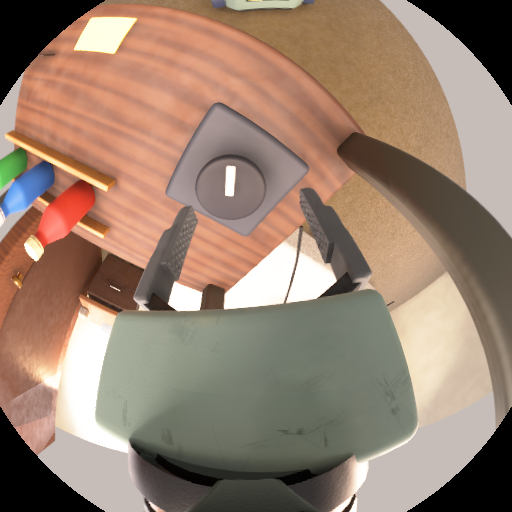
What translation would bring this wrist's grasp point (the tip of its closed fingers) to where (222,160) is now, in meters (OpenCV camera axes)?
(-0.022, -0.045, 0.010)

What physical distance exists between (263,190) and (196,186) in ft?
0.212

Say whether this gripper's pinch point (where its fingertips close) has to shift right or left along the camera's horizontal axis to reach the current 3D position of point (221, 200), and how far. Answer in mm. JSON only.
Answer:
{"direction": "left", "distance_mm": 27}

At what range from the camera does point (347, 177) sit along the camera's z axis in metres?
0.190

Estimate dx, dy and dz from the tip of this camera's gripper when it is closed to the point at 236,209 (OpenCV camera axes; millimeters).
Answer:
(-12, -9, 48)

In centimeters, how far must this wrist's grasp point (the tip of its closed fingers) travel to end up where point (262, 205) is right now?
8.6

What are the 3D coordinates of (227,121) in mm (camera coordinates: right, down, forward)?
(-28, -131, 138)

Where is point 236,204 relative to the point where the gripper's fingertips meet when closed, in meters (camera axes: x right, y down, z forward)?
(-0.012, -0.013, 0.043)

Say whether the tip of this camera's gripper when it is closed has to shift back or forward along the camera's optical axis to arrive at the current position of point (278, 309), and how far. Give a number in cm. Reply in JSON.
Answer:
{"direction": "back", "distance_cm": 8.7}

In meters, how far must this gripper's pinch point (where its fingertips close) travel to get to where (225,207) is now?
0.052

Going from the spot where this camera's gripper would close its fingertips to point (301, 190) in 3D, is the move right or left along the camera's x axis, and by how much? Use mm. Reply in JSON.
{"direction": "right", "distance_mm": 39}

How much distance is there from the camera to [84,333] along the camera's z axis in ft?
4.932

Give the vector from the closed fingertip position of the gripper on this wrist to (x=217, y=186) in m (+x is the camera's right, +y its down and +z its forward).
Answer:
(-0.029, -0.027, 0.028)

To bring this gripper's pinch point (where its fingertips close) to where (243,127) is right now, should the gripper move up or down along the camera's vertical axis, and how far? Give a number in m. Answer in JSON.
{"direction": "up", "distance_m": 0.087}

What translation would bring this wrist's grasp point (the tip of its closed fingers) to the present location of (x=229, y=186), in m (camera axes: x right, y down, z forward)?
(-0.017, -0.025, 0.025)

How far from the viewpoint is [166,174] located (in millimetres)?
181

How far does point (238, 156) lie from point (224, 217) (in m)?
0.066

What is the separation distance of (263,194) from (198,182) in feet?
0.208

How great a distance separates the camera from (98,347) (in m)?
1.554

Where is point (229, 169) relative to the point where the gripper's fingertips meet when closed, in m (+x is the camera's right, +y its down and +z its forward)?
(-0.016, -0.037, 0.013)
